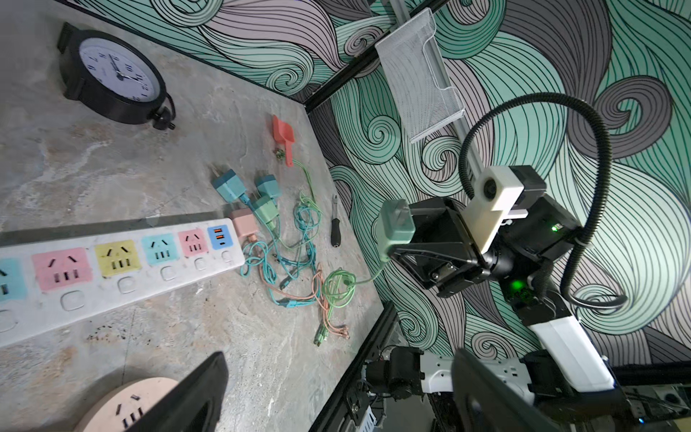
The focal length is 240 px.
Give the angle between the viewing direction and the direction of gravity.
63°.

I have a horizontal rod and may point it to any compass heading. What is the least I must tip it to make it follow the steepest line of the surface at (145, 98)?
15°.

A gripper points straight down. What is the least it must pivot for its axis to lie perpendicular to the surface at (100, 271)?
2°.

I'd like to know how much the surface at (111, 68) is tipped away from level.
15°.

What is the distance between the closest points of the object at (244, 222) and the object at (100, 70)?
15 centimetres.

